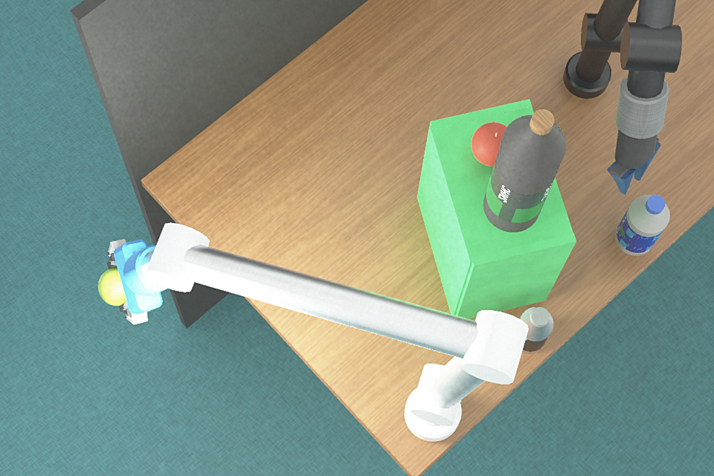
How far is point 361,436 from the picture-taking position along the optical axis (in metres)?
3.163

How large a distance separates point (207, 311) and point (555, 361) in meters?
0.856

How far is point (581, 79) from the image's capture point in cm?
242.1

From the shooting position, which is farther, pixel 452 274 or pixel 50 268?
pixel 50 268

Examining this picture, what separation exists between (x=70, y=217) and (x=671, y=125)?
158.0 cm

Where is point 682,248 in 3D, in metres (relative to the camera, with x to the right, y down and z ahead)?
(0.814, 0.027, 3.344)

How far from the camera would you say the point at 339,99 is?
2437 mm

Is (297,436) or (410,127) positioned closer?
(410,127)

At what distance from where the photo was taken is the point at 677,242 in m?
3.349

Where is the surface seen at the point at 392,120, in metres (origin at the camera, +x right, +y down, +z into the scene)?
(0.064, -0.212, 2.424)

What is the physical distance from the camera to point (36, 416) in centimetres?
316.2

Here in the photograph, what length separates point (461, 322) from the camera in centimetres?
178.1

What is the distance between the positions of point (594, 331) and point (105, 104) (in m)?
1.590

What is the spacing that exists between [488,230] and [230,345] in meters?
1.330

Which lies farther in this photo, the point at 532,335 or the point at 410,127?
the point at 410,127

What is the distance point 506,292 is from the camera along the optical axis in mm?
2203

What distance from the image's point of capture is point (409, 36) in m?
2.484

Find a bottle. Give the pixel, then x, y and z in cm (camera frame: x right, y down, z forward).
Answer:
[523, 171], at (22.7, -9.0, 181.5)
